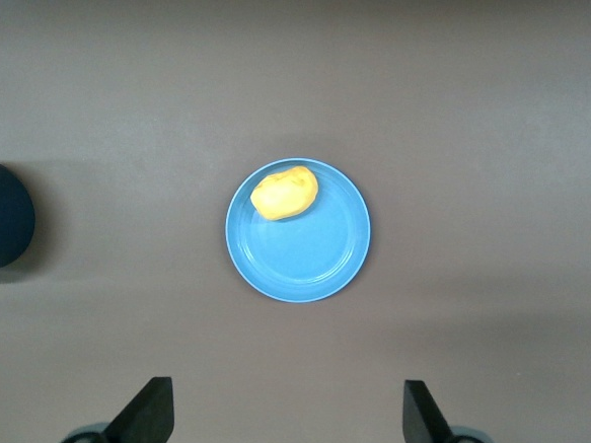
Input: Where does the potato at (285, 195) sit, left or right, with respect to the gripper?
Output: left
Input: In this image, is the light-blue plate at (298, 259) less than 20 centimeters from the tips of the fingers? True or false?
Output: false
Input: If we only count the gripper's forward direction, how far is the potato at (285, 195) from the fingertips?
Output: about 14.0 inches
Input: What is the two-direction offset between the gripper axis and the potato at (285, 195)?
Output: 1.1 inches left, 3.3 inches up
